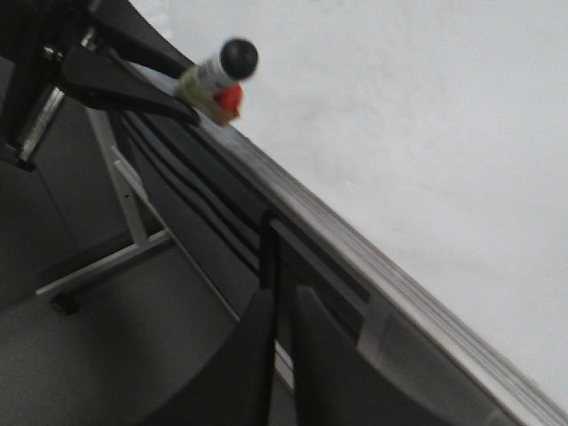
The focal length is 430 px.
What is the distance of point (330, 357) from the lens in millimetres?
85

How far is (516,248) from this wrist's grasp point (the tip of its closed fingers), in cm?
16.1

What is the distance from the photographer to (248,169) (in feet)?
1.105

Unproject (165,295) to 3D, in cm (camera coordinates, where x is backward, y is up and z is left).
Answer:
(-132.4, -27.8, 37.0)

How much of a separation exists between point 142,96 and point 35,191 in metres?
1.002

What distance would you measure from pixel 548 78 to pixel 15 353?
1434mm

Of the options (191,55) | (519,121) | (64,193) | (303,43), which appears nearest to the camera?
(519,121)

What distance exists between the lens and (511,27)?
0.799 feet

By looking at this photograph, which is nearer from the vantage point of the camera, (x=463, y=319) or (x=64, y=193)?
(x=463, y=319)

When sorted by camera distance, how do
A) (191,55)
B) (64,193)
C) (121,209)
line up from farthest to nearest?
(121,209) > (64,193) > (191,55)

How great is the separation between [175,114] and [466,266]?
183mm

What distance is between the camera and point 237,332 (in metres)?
0.090

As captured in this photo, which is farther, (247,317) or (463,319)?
(463,319)

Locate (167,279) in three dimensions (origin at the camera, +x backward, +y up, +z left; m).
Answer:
(-1.355, -0.235, 0.374)

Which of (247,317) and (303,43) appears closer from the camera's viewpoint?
(247,317)

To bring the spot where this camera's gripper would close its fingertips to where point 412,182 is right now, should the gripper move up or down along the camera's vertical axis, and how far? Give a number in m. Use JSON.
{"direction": "up", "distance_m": 0.045}

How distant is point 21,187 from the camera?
1057 mm

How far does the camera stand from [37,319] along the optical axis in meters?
1.301

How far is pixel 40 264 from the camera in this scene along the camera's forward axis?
4.094 feet

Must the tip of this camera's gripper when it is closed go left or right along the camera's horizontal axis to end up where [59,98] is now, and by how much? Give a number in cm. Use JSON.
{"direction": "left", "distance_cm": 13.1}

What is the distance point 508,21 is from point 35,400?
1335 millimetres

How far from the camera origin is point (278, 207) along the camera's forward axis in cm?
32.9

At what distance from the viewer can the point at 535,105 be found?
9.10 inches

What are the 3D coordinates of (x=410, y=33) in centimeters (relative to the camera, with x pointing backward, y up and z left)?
(-28.0, 10.9, -7.9)

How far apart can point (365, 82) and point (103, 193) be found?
103.9 centimetres

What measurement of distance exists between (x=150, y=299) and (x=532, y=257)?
125.3 cm

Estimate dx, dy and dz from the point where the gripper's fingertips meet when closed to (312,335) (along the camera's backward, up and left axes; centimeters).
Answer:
(2.4, 0.3, -0.5)
